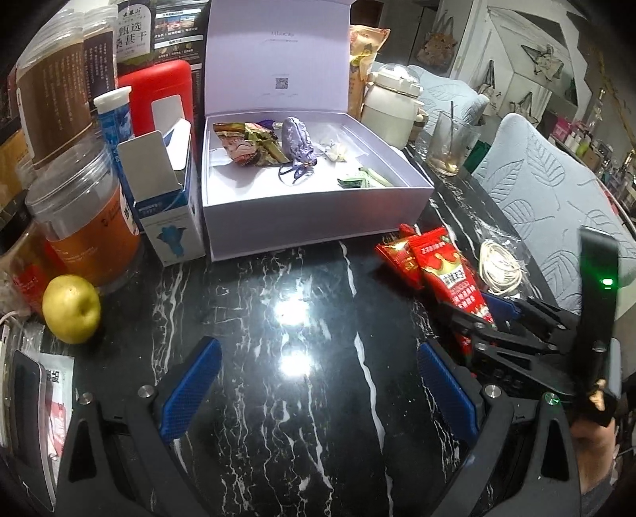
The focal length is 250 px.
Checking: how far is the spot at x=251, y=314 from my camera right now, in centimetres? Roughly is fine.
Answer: Looks like 17 centimetres.
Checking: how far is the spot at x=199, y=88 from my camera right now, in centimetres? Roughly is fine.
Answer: Looks like 25 centimetres.
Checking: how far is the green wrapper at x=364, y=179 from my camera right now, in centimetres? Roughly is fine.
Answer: Looks like 26 centimetres.
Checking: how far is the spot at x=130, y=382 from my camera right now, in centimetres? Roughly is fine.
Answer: Looks like 12 centimetres.
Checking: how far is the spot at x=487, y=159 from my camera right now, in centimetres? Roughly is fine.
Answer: Looks like 42 centimetres.
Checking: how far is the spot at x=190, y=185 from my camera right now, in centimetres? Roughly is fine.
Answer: Looks like 16 centimetres.
